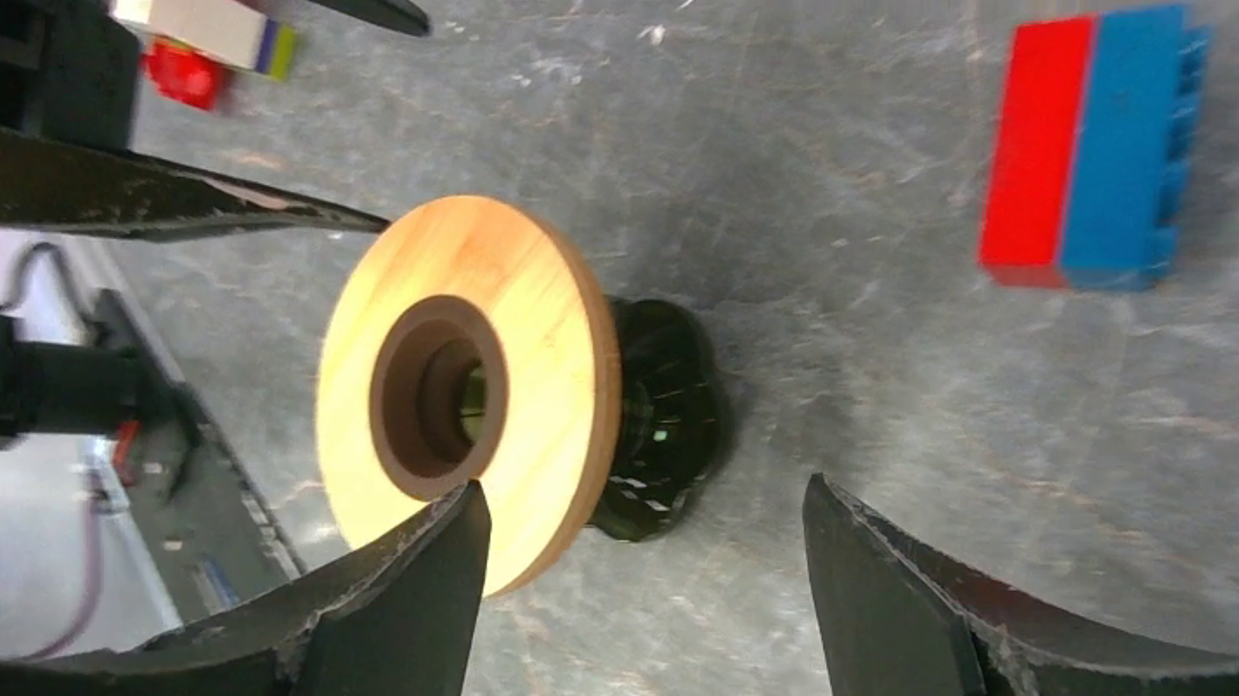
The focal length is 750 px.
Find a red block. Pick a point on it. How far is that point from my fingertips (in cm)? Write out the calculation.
Where the fingertips would meet: pixel (645, 499), depth ≈ 15.0 cm
Red block: pixel (1031, 148), depth ≈ 19.1 cm
Forward = object depth − fingertip depth = 19.1 − 15.0 = 4.1 cm
Right of the fingertips ≈ 9.9 cm
Down from the fingertips ≈ -8.5 cm
Distance = √(forward² + right² + down²) = √(4.1² + 9.9² + (-8.5)²) = 13.7 cm
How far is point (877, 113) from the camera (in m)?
0.25
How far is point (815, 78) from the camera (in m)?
0.26
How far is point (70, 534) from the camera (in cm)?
60.2
